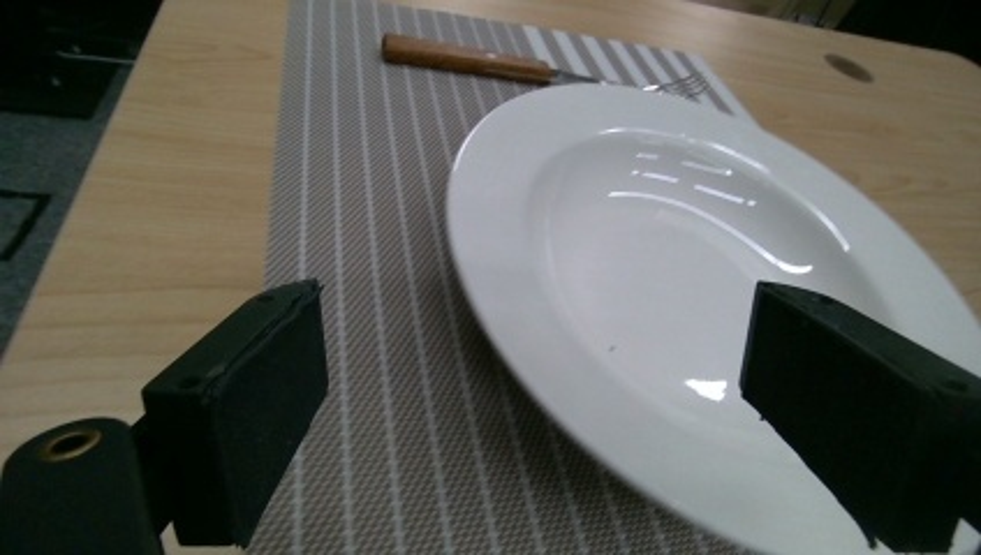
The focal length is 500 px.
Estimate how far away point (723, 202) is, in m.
0.243
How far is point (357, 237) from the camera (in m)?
0.192
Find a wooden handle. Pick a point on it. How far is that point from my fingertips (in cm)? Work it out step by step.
Where the fingertips would meet: pixel (533, 311), depth ≈ 11.4 cm
Wooden handle: pixel (410, 52), depth ≈ 27.5 cm
Forward = object depth - fingertip depth = 27.5 - 11.4 = 16.1 cm
Right of the fingertips ≈ -5.4 cm
Down from the fingertips ≈ -13.2 cm
Distance = √(forward² + right² + down²) = √(16.1² + (-5.4)² + (-13.2)²) = 21.5 cm
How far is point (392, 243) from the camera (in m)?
0.194
